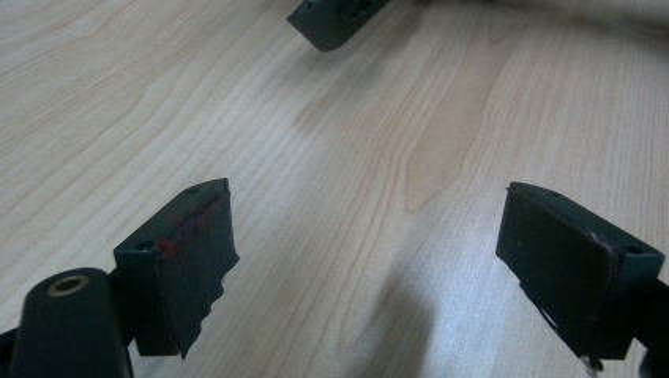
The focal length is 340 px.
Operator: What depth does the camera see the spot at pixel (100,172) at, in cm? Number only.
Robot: 13.5
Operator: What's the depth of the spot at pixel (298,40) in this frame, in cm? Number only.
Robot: 18.5
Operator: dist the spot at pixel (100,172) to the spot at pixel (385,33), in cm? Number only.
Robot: 15.9
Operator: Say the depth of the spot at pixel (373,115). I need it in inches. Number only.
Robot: 6.4
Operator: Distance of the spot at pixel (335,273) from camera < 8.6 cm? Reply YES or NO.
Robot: NO
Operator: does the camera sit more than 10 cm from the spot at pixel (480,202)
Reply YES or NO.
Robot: YES
